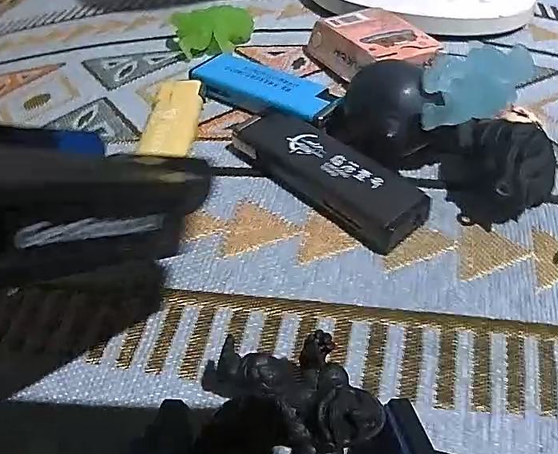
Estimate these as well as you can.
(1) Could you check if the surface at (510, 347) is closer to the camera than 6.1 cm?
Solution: No.
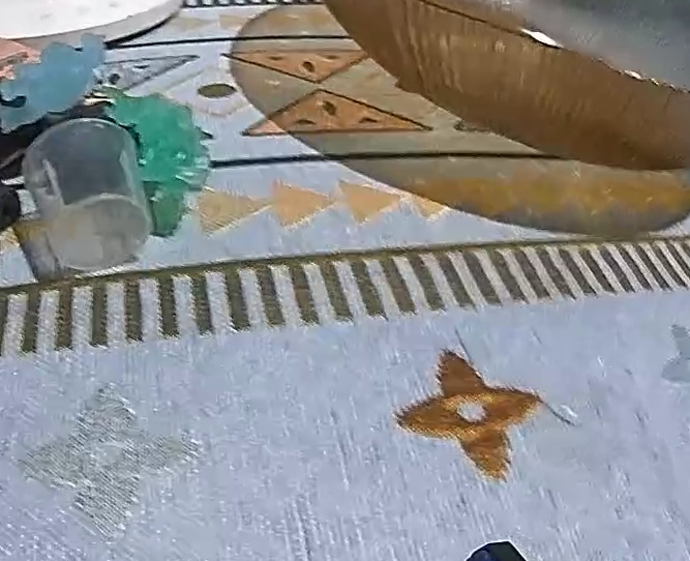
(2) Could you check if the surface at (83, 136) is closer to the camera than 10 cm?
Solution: No.
